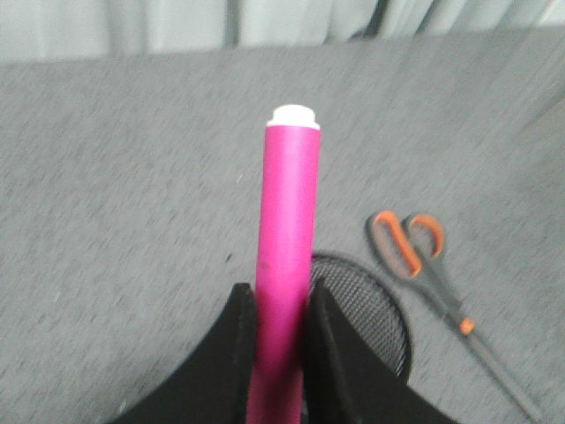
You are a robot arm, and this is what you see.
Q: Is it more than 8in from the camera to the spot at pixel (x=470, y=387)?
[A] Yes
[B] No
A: [A] Yes
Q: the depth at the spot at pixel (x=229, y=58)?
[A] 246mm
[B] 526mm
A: [B] 526mm
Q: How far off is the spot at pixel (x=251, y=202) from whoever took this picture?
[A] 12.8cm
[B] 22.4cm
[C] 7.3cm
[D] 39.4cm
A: [D] 39.4cm
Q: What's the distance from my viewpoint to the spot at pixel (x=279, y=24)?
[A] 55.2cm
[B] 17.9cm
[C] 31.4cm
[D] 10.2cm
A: [A] 55.2cm
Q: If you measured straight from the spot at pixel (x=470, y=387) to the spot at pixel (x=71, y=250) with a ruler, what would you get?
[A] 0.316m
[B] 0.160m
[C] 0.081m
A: [A] 0.316m
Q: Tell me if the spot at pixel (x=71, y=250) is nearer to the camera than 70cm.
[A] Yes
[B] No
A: [A] Yes
